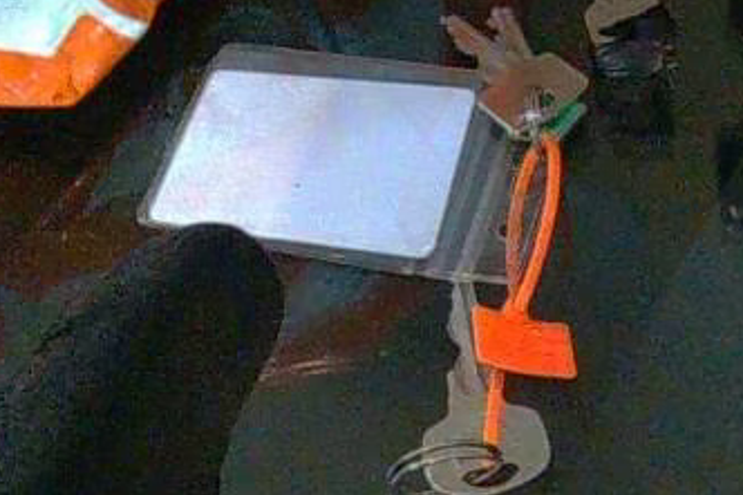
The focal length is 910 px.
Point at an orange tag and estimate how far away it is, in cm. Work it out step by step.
Position in the image: (518, 346)
Edge pixels: (475, 335), (574, 356)
Size in pixels = √((574 - 475)² + (356 - 335)²) = 101 px
Real size ≈ 2.3 cm
Distance = focal length · real size / size in pixels = 910 · 2.3 / 101 = 20.7 cm
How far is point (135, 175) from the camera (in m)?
0.263
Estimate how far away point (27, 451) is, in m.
0.061
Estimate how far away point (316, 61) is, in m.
0.266
